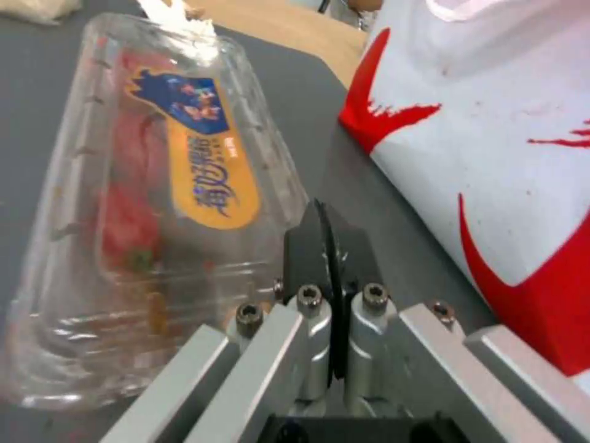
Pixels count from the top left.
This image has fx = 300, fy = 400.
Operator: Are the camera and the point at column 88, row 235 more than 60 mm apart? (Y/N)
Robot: Y
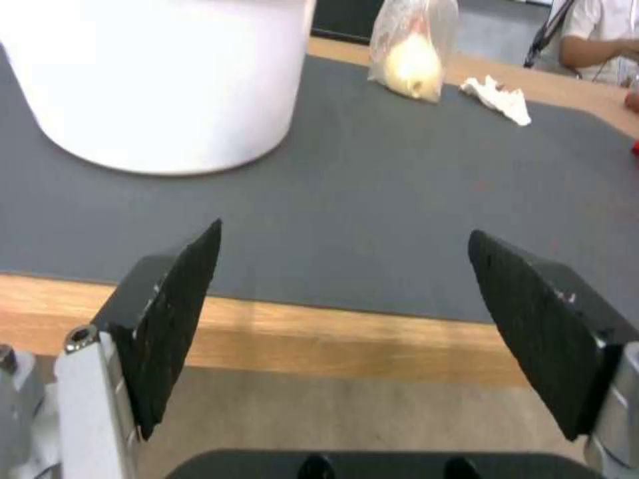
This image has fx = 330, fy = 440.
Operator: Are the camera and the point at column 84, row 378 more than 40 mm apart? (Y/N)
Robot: Y
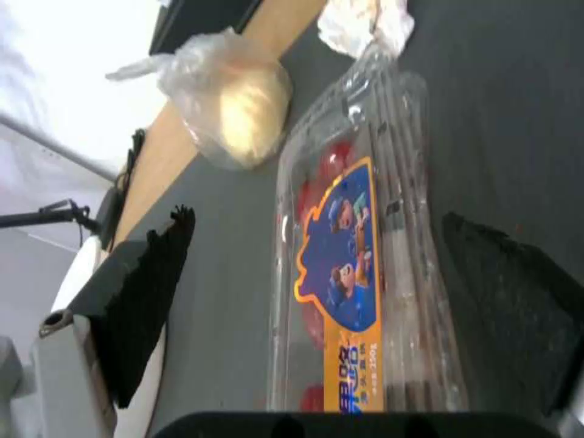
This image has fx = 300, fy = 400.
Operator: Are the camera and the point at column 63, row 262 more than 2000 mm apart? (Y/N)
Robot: N
